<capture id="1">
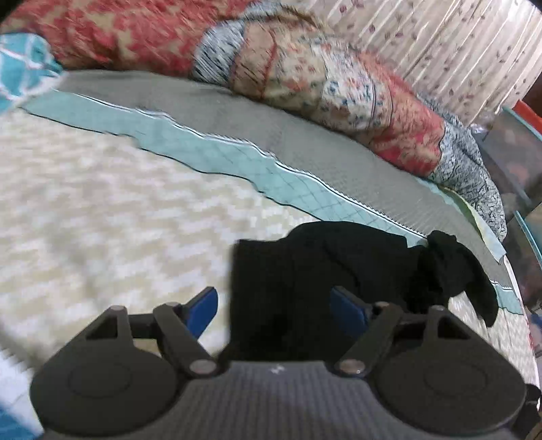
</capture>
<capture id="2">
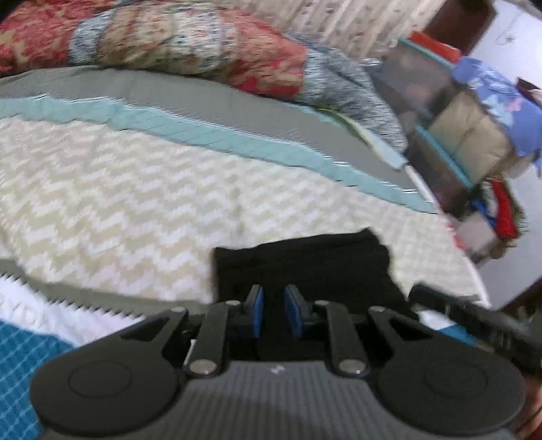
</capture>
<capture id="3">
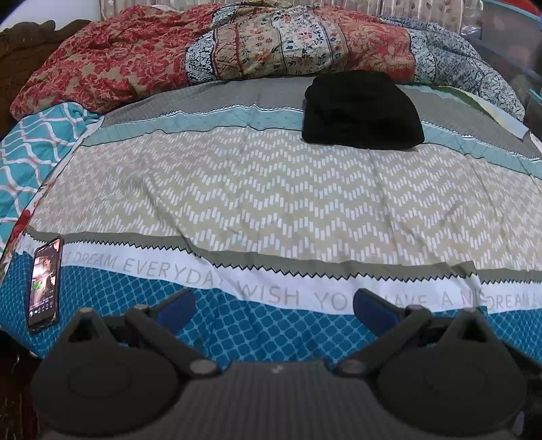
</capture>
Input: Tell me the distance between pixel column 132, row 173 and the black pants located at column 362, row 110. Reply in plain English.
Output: Around 404 millimeters.
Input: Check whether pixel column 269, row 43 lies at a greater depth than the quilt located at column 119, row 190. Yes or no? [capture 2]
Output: Yes.
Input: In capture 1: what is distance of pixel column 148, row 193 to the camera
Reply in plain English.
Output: Pixel column 148, row 193 sits about 240 millimeters away.
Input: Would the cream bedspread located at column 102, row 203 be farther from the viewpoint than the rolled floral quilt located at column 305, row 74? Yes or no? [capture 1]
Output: No.
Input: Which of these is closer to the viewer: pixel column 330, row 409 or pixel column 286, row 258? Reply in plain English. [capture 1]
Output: Pixel column 330, row 409 is nearer the lens.
